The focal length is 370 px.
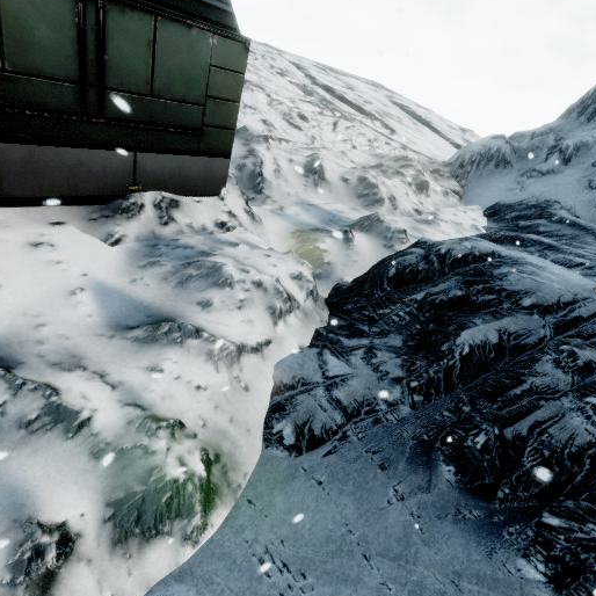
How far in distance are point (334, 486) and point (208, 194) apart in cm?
541

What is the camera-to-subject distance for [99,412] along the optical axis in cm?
285

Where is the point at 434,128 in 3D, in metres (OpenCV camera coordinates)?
(11.64, -14.66, 32.87)

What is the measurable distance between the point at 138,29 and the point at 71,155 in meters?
1.88

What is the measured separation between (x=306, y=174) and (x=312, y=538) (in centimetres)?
892

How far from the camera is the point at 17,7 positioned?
3.84 metres

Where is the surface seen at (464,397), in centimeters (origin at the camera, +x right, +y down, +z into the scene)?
(172, 103, 399)

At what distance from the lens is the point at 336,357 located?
14.9 ft

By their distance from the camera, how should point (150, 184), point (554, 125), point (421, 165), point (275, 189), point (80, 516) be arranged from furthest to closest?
point (554, 125) → point (421, 165) → point (275, 189) → point (150, 184) → point (80, 516)

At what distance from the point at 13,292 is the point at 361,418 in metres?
4.01

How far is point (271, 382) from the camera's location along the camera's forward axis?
411 cm

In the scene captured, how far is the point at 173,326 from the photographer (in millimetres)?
3650

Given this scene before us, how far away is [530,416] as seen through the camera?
3667 millimetres

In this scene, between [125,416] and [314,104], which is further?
[314,104]

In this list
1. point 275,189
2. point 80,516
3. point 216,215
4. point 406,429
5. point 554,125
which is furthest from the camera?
point 554,125

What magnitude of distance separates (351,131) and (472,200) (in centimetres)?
661

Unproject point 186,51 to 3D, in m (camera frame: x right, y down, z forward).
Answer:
(-1.63, -3.57, 5.28)

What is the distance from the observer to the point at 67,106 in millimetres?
4608

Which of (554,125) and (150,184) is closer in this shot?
(150,184)

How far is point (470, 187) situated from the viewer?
662 inches

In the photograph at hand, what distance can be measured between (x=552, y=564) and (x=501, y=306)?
294 cm

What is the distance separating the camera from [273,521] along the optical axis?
3.06 meters

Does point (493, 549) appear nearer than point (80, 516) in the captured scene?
No
